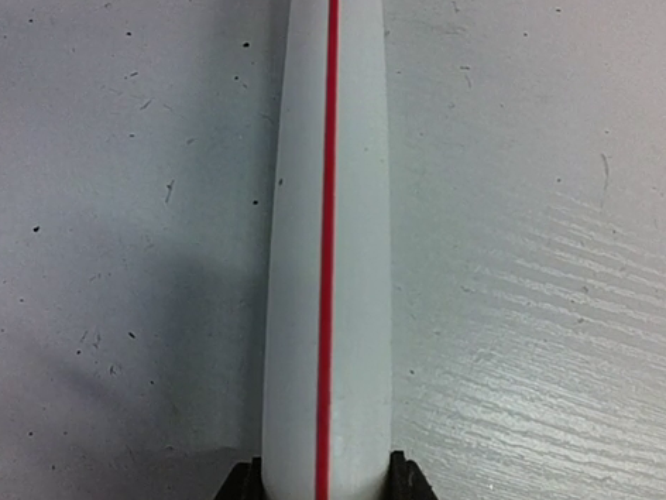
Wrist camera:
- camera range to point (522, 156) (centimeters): 11.6
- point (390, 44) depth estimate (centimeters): 12.8
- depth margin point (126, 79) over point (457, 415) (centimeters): 3.2
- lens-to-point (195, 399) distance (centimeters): 10.4
